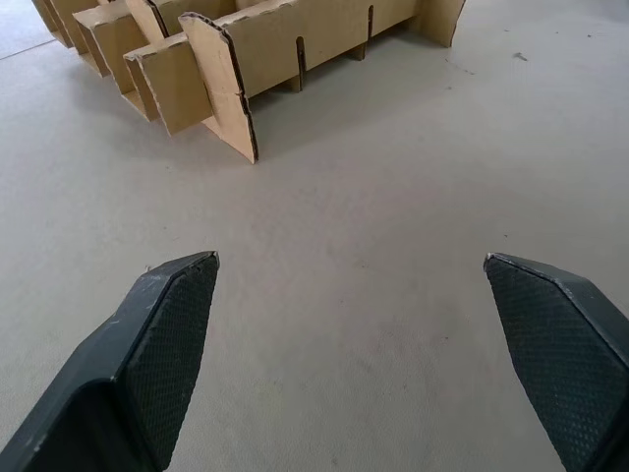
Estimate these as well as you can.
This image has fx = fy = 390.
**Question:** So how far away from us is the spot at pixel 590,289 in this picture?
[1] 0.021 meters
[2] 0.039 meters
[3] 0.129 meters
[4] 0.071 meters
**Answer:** [4] 0.071 meters

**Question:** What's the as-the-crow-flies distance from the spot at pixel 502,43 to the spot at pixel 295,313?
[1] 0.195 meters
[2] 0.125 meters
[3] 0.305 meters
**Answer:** [1] 0.195 meters

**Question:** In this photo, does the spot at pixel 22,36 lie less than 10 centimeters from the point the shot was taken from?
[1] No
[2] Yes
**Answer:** [1] No

